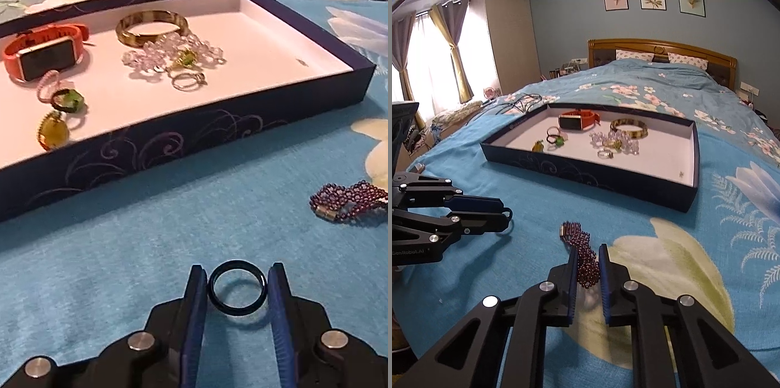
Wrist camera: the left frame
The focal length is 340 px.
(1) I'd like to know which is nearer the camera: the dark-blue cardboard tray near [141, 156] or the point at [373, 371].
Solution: point at [373, 371]
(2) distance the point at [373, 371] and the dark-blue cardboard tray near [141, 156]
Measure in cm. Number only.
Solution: 13.3
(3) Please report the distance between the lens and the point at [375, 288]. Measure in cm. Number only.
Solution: 13.3
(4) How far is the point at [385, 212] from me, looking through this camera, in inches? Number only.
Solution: 6.3
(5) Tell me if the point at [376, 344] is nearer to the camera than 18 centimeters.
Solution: Yep
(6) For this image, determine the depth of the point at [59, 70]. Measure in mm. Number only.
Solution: 225
